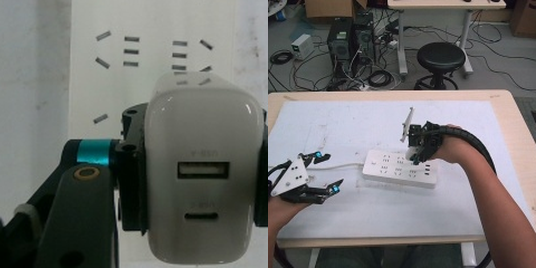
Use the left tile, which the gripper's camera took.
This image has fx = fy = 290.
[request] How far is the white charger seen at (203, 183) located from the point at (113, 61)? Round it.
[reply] roughly 9 cm
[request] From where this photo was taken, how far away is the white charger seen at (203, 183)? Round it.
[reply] roughly 8 cm
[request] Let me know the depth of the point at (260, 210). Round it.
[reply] roughly 8 cm
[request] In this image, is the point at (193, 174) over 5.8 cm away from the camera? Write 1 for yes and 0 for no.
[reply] 1
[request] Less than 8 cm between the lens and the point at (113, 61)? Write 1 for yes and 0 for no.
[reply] 0
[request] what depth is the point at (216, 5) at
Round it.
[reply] roughly 15 cm
